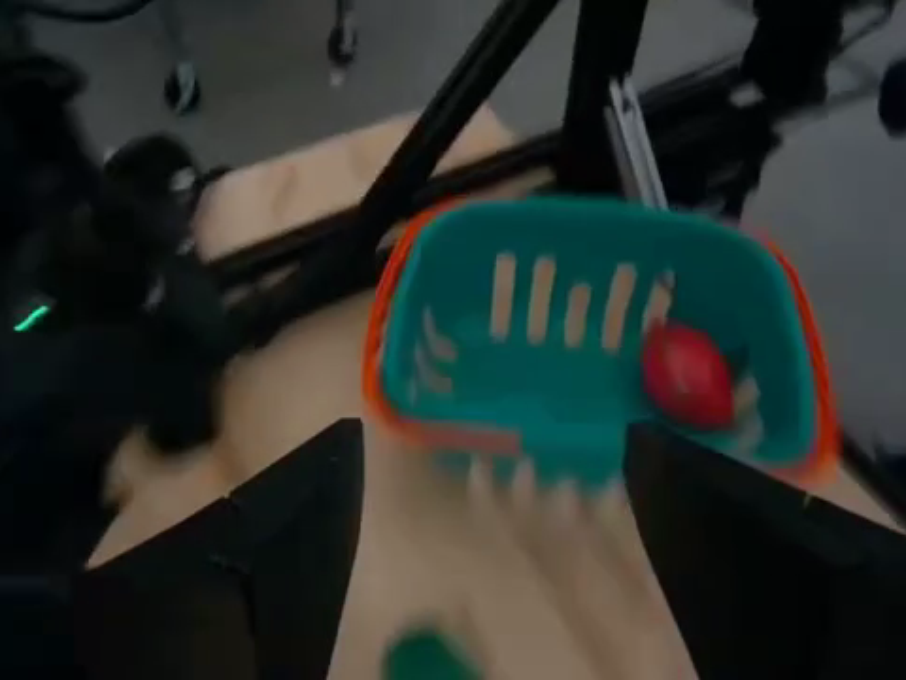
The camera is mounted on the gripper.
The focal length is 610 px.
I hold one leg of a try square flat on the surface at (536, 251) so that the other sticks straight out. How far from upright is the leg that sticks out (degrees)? 75 degrees
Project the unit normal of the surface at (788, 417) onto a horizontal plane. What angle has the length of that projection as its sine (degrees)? 83 degrees
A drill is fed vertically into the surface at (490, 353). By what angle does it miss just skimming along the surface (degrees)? 79 degrees
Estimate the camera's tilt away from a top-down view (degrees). 34 degrees
